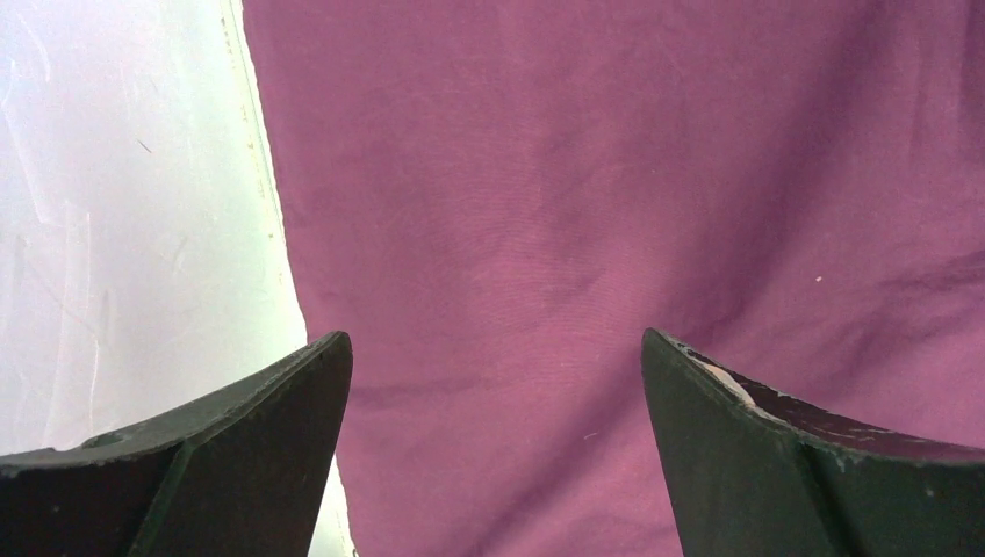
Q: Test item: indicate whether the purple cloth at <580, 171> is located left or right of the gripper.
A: right
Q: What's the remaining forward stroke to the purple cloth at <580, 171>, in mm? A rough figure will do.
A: 147
